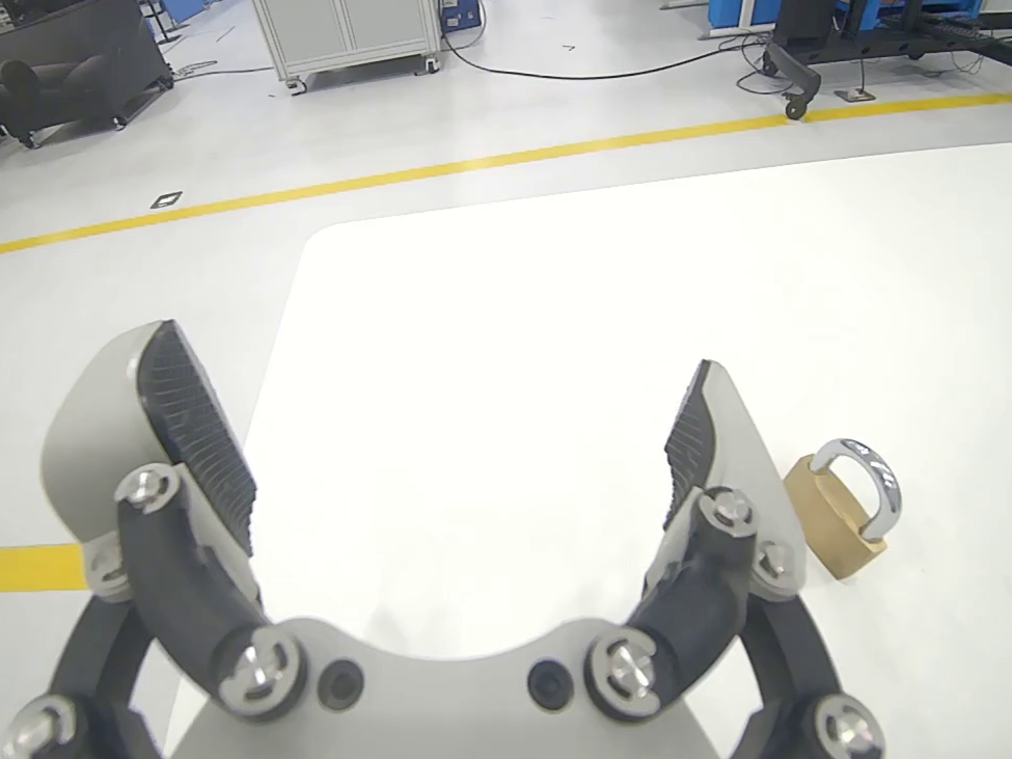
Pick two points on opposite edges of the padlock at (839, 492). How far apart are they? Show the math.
True size ≈ 4.4 cm
Endpoints: (814, 454), (880, 553)
Size in the image = √((880 − 814)² + (553 − 454)²) = 119 px
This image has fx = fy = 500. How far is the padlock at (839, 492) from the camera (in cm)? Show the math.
Depth = focal length × true size / size in the image = 500 × 4.4 / 119 = 18.5 cm
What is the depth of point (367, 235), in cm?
43.0
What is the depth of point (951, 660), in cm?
17.9
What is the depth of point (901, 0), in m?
2.054
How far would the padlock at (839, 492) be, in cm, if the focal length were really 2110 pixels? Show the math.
Depth = focal length × true size / size in the image = 2110 × 4.4 / 119 = 78.0 cm
